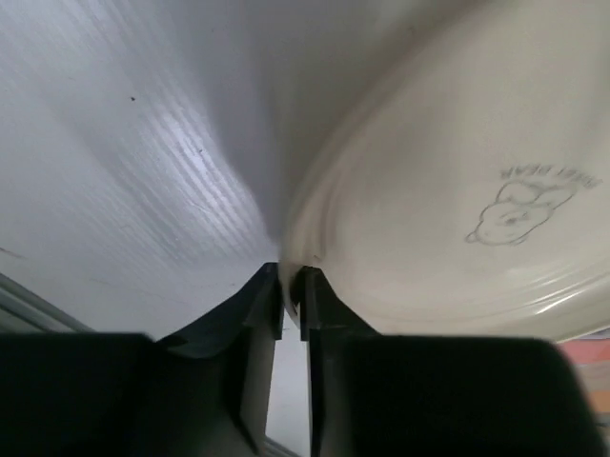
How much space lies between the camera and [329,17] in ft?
0.300

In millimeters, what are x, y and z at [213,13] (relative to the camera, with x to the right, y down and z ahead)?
(-22, -52, 88)

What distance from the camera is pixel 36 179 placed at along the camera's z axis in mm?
117

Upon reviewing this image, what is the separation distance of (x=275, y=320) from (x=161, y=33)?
0.101 m

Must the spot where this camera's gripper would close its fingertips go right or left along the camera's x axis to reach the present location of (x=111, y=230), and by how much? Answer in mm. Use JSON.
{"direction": "left", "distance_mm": 65}

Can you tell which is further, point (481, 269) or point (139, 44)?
point (481, 269)

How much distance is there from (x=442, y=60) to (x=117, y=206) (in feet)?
0.368

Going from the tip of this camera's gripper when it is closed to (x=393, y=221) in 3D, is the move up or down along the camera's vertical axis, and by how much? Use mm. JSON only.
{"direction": "up", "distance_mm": 21}

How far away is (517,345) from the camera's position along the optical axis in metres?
0.035

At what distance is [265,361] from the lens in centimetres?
10.9

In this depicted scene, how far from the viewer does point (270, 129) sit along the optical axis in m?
0.114

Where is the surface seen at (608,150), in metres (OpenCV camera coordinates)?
(0.101, -0.027, 0.124)

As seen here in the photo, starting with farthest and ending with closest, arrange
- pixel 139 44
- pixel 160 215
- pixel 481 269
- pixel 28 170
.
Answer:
pixel 481 269 → pixel 160 215 → pixel 28 170 → pixel 139 44

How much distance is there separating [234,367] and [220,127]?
7.2 cm

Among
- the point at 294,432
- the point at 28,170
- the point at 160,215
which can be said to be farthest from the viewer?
the point at 294,432

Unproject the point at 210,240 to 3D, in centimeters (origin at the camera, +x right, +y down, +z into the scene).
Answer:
(-3.7, 0.3, 14.8)

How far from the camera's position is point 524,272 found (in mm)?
177

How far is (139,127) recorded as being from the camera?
0.354 ft

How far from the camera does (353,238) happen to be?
14.7cm

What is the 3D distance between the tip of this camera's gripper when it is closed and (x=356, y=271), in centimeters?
3.3

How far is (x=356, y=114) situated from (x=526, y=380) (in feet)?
0.296

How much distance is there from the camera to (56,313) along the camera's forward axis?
0.175m

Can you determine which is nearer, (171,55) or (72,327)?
(171,55)

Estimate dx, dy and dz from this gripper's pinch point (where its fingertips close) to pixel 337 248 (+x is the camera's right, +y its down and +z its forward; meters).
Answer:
(0.019, -0.010, 0.002)

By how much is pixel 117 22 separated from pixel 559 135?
0.130 m

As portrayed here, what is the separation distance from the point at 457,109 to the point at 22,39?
11.4 cm
